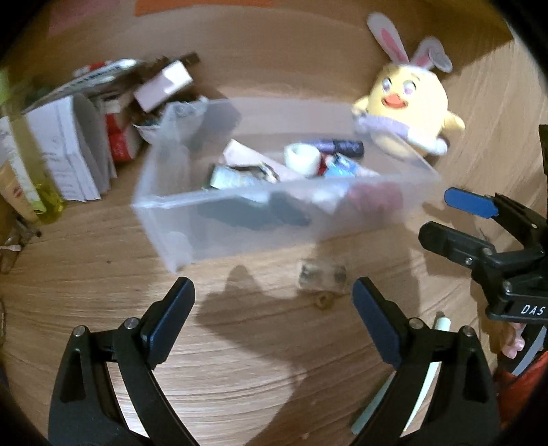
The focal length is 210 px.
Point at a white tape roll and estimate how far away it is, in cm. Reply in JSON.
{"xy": [301, 156], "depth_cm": 22.2}
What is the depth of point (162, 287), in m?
0.142
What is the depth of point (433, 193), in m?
0.275
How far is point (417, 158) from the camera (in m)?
0.186
